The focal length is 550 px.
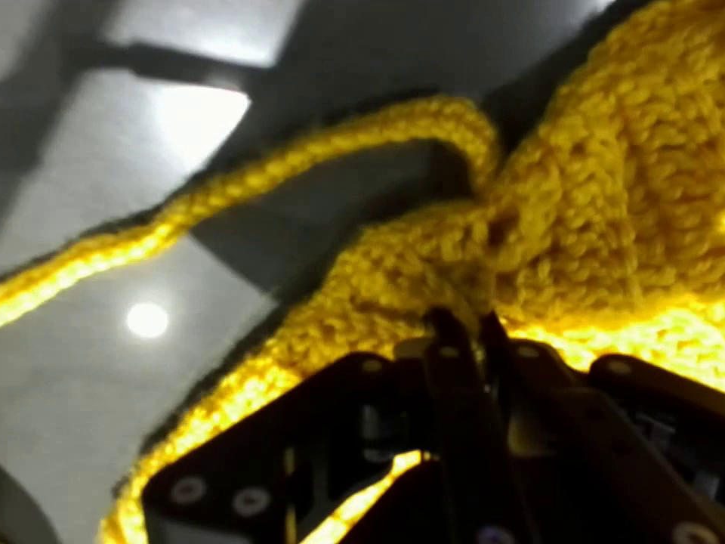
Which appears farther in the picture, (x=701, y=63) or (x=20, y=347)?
(x=20, y=347)

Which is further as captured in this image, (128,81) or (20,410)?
(20,410)

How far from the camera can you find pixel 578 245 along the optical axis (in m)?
0.14

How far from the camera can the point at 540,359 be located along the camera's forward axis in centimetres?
12.5

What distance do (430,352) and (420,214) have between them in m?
0.04

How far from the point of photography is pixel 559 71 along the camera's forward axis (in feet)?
0.46

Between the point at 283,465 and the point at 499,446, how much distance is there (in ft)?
0.12

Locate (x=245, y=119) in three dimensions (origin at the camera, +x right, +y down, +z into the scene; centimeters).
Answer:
(-2.9, -3.8, 13.9)

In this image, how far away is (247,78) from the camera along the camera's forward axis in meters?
0.13

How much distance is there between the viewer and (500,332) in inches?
5.50

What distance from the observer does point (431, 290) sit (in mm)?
147

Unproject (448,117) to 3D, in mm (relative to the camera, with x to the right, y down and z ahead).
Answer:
(22, -39, 140)

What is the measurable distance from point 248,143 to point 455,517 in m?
0.10

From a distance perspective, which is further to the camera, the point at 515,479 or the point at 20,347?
the point at 20,347

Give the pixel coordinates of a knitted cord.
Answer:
(298,158)

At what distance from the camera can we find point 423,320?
149mm

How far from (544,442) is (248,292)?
0.10 metres

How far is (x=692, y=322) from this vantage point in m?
0.15
